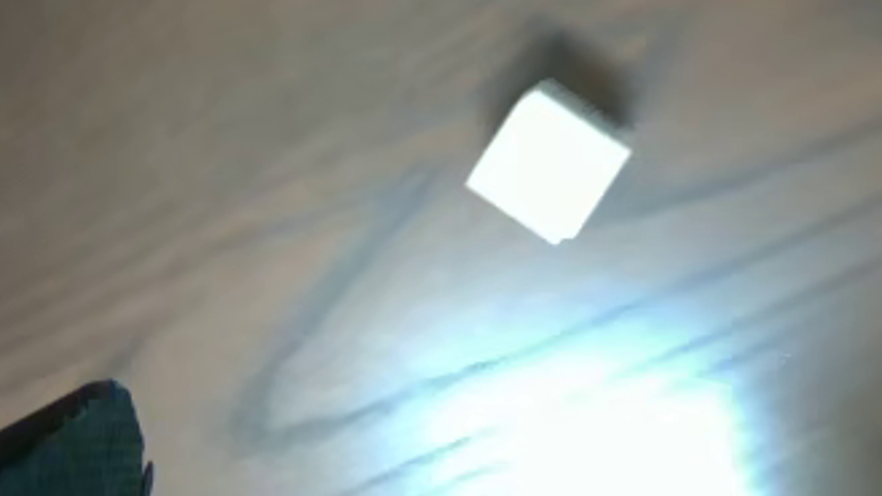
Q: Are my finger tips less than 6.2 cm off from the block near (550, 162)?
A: No.
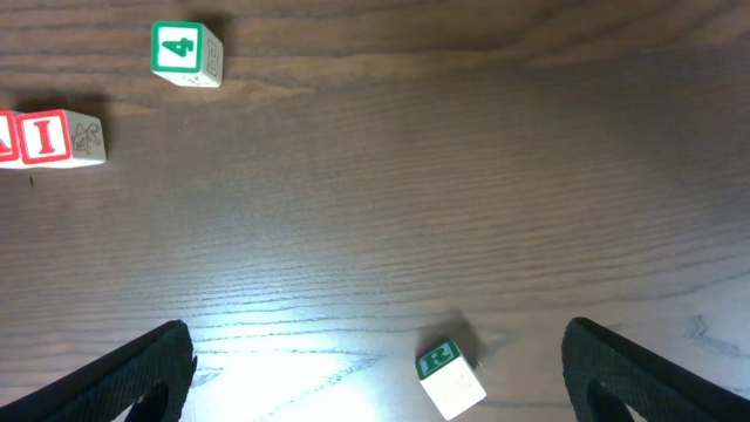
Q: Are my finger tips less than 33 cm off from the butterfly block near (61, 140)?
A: Yes.
